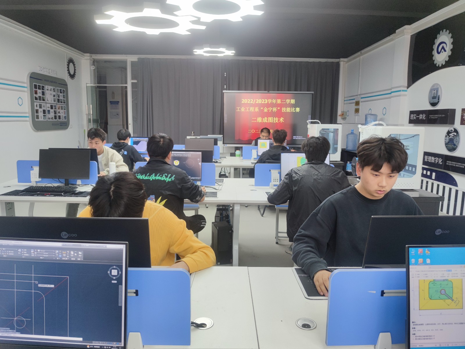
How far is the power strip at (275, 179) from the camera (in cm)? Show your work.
Opposite edges: (275, 169), (274, 188)
Actual size: about 18.9 cm
Size in the image = sqrt((275 - 274)^2 + (188 - 169)^2) = 19 px
Focal length: about 320 px
Distance = focal length * actual size / size in the image = 320 * 18.9 / 19 = 318.3 cm
